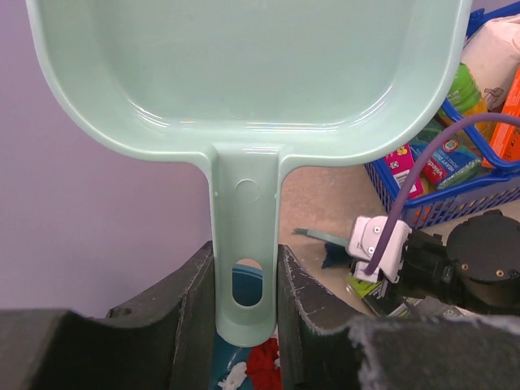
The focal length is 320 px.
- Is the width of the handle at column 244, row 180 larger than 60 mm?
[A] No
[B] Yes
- [A]
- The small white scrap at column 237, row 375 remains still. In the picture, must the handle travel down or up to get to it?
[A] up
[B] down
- [B]
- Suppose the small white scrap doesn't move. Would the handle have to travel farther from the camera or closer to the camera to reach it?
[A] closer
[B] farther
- [B]
